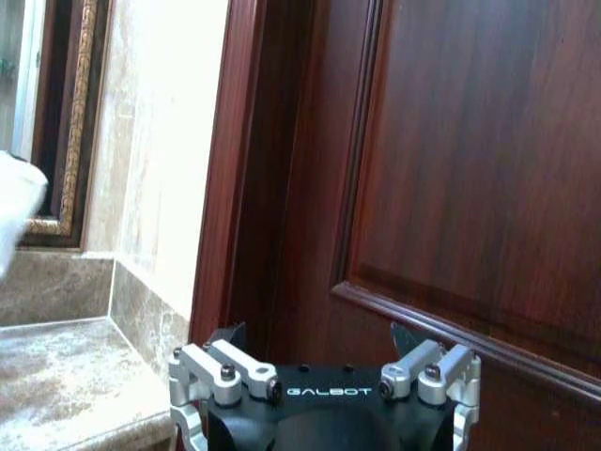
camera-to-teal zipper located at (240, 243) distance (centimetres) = Can't see any teal zipper
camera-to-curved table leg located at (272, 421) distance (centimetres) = Can't see any curved table leg
